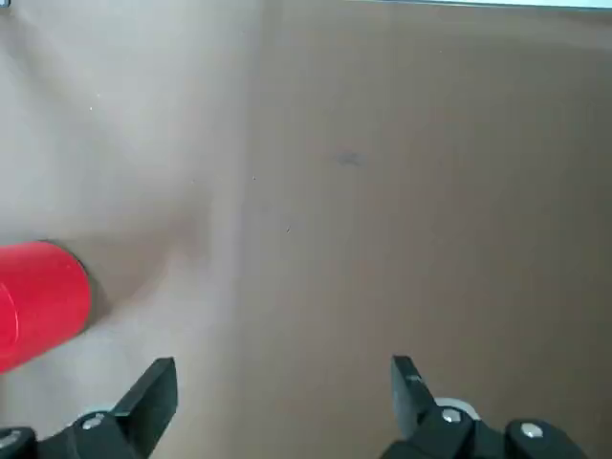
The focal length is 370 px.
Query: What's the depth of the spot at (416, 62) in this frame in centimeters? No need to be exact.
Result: 61 cm
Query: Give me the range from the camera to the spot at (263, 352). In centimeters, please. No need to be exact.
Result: 64 cm
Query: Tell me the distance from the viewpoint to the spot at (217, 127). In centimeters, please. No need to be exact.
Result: 62 cm
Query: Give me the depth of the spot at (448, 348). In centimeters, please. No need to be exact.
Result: 64 cm
